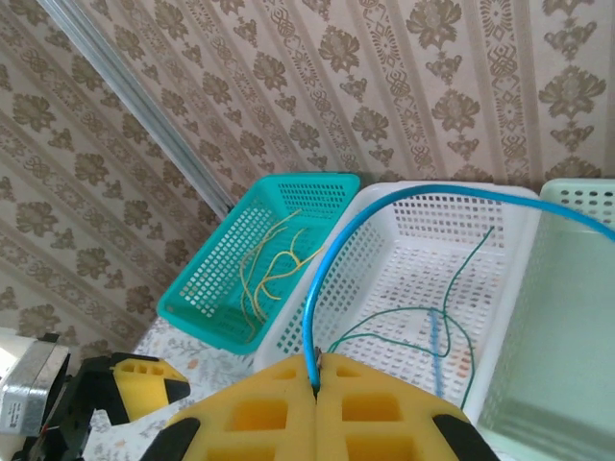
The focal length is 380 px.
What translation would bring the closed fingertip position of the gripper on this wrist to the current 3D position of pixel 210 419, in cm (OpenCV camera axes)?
(-1.8, -0.4, -3.0)

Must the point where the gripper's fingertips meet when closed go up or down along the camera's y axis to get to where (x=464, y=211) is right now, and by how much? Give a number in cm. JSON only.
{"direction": "up", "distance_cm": 6.2}

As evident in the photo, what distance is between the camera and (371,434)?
2.31 inches

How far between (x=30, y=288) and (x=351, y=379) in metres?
0.811

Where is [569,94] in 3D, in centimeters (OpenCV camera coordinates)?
(32.6, -17.1, 46.7)

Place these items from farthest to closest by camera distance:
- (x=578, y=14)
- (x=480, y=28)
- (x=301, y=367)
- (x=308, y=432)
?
(x=480, y=28) > (x=578, y=14) > (x=301, y=367) > (x=308, y=432)

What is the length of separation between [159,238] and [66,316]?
0.822ft

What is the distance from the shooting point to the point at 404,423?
0.063m

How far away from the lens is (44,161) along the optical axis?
70.0 centimetres

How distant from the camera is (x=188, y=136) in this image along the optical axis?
883 mm

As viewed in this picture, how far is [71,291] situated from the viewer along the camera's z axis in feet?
2.432

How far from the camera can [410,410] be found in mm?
65

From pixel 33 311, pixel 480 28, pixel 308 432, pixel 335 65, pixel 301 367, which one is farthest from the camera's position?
pixel 33 311

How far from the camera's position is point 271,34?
0.581 m

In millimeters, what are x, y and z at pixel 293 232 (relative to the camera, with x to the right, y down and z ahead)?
(-35, 6, 782)

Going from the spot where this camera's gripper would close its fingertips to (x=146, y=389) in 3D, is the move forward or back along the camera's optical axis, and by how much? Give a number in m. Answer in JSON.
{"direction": "forward", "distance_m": 0.223}

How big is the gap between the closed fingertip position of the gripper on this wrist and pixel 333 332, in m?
0.474

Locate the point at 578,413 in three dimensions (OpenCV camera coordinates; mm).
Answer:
(270, 184, 373)

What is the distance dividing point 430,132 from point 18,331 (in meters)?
0.801

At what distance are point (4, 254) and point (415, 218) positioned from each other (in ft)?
2.334

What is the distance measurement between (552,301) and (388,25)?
412 millimetres

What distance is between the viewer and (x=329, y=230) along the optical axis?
728 mm

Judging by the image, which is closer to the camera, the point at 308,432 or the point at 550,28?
the point at 308,432

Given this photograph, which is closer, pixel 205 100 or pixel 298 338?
pixel 298 338

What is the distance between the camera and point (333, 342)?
21.54 inches

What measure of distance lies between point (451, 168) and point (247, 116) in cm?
40.0
